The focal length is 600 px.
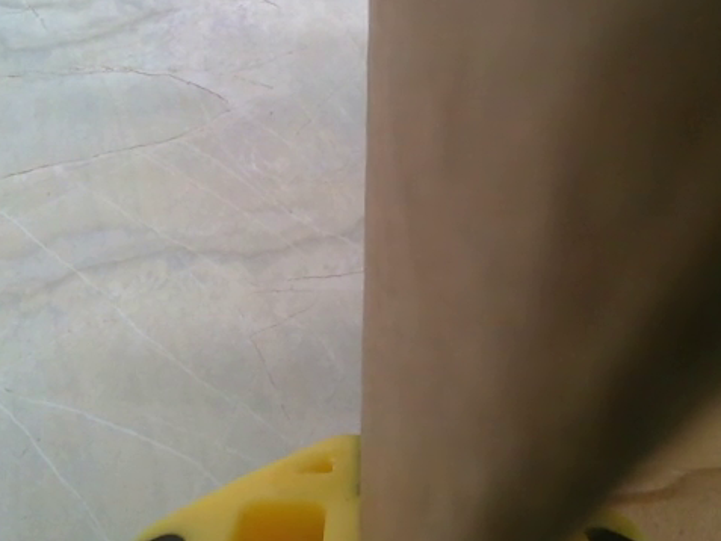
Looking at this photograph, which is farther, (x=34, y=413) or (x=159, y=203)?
(x=159, y=203)

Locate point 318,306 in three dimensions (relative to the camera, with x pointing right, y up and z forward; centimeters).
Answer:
(-1.2, -1.0, 17.6)

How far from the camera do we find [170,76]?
219 mm

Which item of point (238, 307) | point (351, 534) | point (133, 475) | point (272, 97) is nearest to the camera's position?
point (351, 534)

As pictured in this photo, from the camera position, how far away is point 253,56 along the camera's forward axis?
0.224 metres

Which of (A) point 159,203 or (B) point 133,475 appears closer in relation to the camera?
(B) point 133,475

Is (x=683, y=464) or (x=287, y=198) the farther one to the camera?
(x=287, y=198)

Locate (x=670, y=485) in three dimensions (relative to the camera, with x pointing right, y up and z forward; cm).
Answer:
(8.0, -5.5, 15.2)

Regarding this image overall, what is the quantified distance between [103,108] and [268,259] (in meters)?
0.089

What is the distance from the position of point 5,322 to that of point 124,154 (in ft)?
0.214

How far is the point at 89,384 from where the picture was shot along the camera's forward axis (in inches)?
6.47

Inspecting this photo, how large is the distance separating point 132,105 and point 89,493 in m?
0.131

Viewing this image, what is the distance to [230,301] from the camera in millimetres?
176

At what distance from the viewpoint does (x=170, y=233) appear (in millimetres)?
187

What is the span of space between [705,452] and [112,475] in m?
0.154

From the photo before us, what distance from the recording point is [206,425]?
159 millimetres

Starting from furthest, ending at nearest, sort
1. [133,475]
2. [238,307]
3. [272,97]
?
[272,97] > [238,307] > [133,475]

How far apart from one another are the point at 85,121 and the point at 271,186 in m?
0.073

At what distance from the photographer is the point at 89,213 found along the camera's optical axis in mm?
190

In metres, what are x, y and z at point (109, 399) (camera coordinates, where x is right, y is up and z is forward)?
(-0.067, -0.035, 0.162)

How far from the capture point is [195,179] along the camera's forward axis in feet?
0.646

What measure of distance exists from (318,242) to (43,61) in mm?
133

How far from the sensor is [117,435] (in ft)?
0.517
